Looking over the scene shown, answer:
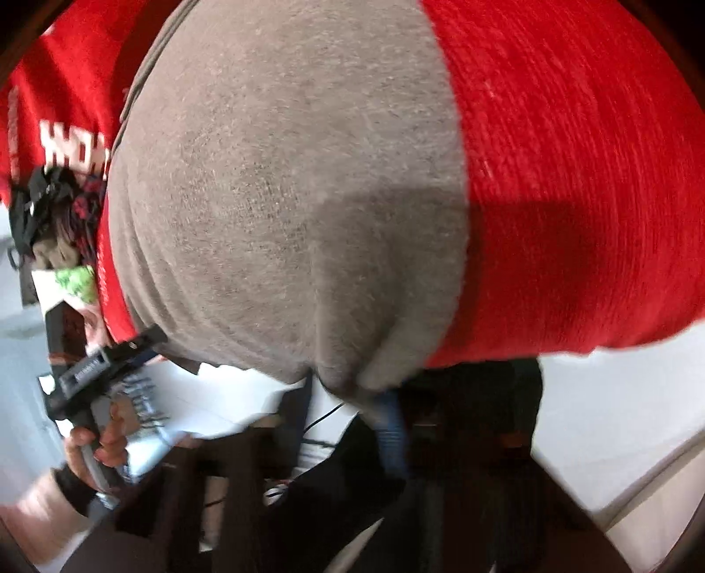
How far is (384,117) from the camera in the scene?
0.189ft

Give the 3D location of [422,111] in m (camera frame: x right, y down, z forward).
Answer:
(0.019, -0.048, 0.055)

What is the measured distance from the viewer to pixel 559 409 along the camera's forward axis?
1.809ft

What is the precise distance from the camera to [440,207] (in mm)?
65

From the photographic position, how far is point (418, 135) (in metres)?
0.058

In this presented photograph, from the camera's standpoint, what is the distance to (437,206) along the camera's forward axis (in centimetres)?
6.5

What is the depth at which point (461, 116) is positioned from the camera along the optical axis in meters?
0.055

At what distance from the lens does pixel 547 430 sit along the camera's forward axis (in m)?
0.578

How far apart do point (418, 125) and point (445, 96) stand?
12 mm

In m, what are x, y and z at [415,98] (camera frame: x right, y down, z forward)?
(0.017, -0.052, 0.054)

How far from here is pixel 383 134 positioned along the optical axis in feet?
0.196

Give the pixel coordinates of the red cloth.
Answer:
(573, 176)
